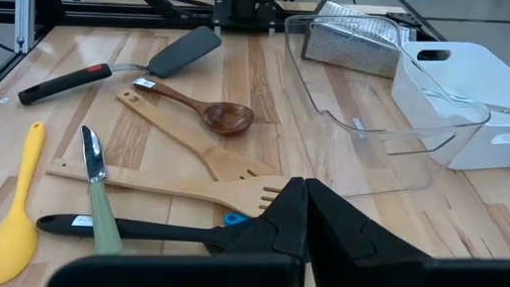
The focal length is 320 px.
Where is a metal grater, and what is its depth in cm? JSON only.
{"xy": [352, 41], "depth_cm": 53.5}
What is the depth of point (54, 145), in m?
0.381
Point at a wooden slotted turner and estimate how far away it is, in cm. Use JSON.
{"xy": [233, 194], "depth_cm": 33.3}
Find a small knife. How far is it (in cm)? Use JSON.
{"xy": [104, 228], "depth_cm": 27.5}
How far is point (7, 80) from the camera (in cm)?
46.8
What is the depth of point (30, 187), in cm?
33.4
